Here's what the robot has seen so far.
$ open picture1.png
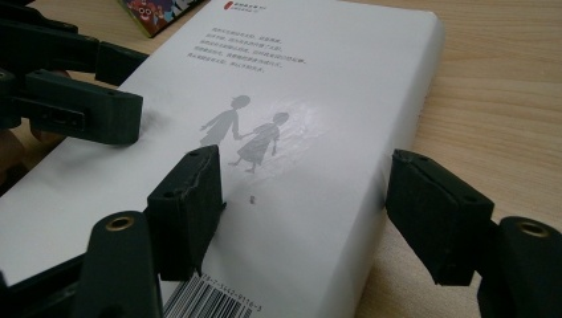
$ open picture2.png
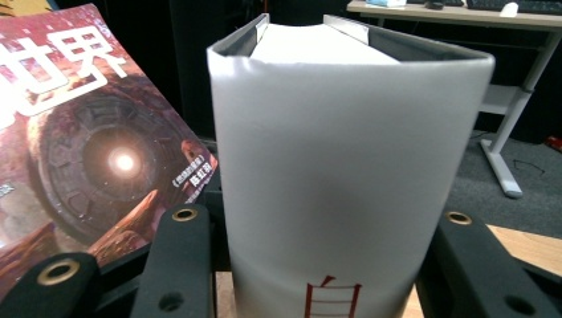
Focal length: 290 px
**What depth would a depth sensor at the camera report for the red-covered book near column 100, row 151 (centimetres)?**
By my estimate, the red-covered book near column 100, row 151 is 17.8 centimetres from the camera.

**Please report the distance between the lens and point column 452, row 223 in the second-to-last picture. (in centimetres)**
Measured from the camera, point column 452, row 223 in the second-to-last picture is 6.5 centimetres away.

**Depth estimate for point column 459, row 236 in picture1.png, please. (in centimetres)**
The picture puts point column 459, row 236 in picture1.png at a depth of 6.5 centimetres.

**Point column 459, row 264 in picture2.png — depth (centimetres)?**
Seen from the camera, point column 459, row 264 in picture2.png lies at a depth of 5.8 centimetres.

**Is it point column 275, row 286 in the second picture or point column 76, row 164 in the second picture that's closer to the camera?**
Of point column 275, row 286 in the second picture and point column 76, row 164 in the second picture, the one in front from the camera's view is point column 275, row 286 in the second picture.

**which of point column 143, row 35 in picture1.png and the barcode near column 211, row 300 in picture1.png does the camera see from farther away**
From the camera's viewpoint, the farther of point column 143, row 35 in picture1.png and the barcode near column 211, row 300 in picture1.png is point column 143, row 35 in picture1.png.

